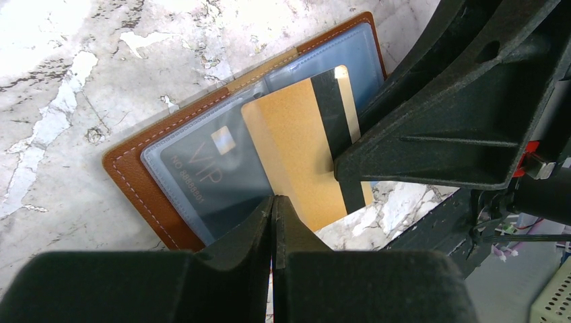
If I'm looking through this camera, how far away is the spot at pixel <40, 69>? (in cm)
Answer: 9.5 cm
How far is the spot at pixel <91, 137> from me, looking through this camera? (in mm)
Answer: 107 mm
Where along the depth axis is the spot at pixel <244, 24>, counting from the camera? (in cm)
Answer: 13.1 cm
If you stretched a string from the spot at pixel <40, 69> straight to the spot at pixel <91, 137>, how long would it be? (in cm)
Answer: 2.6 cm
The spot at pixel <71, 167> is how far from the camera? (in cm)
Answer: 10.6 cm
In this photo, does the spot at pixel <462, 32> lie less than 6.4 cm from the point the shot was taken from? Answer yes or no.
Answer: No
